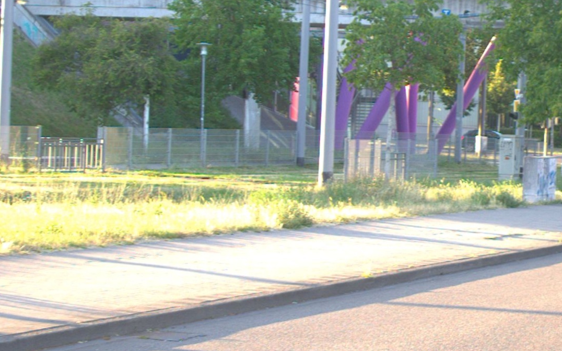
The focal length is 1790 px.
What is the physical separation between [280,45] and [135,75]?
7.36 meters

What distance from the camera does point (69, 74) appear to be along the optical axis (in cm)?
6612

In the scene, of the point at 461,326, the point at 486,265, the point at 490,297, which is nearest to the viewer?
the point at 461,326

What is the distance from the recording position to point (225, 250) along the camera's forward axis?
65.3 ft

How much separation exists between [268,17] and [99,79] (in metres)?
8.56

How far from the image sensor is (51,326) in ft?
42.5

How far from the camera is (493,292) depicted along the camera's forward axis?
1803 centimetres

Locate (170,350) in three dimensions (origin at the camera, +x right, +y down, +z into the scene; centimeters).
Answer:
(-77, 121, 1250)

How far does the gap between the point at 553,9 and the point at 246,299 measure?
39.7 m

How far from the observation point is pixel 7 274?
52.5 ft

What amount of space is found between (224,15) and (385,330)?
51919 millimetres

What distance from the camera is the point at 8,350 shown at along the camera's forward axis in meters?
12.2

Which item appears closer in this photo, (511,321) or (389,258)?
(511,321)

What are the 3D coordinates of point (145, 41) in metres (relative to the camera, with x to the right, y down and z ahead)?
(-4.55, -4.47, 60.10)

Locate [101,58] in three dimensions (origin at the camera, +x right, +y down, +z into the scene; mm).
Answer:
(-6595, -4265, 65648)

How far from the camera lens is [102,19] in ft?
219

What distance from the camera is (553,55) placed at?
56.4 m

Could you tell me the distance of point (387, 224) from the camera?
2661cm

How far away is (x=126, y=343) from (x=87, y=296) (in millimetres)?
1957

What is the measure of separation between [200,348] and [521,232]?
14.7 metres

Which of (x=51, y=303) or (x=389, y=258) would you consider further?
(x=389, y=258)

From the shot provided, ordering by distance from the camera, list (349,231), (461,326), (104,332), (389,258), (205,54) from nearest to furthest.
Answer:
1. (104,332)
2. (461,326)
3. (389,258)
4. (349,231)
5. (205,54)

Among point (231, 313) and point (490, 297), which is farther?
point (490, 297)
